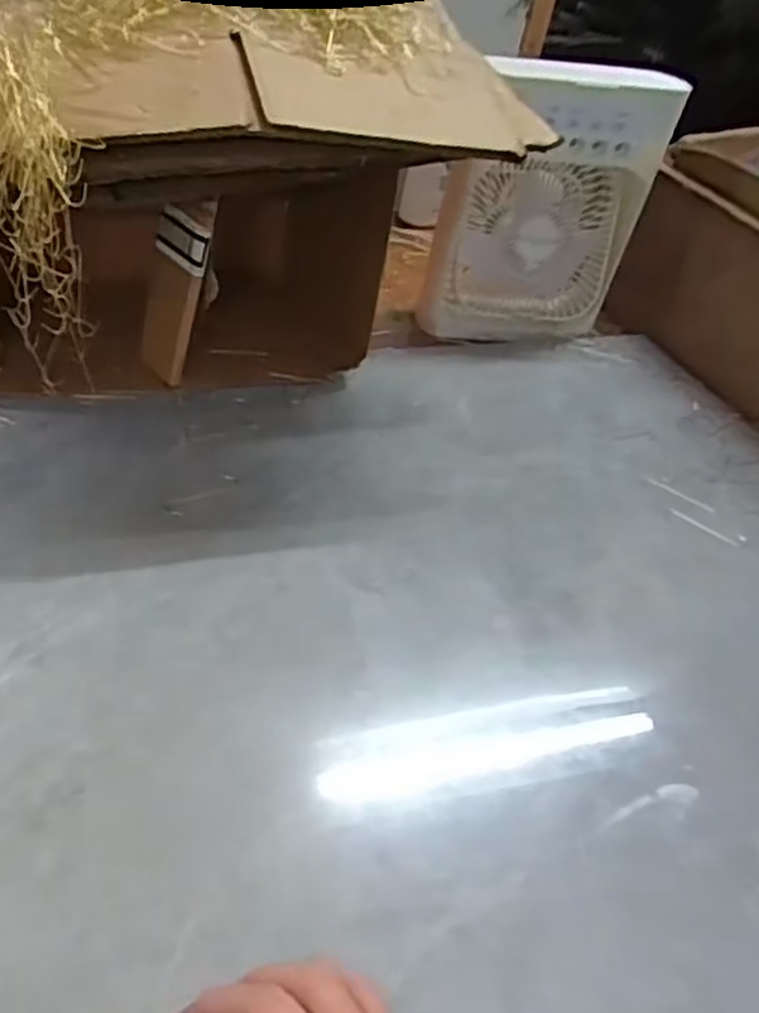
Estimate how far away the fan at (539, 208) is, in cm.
76.5
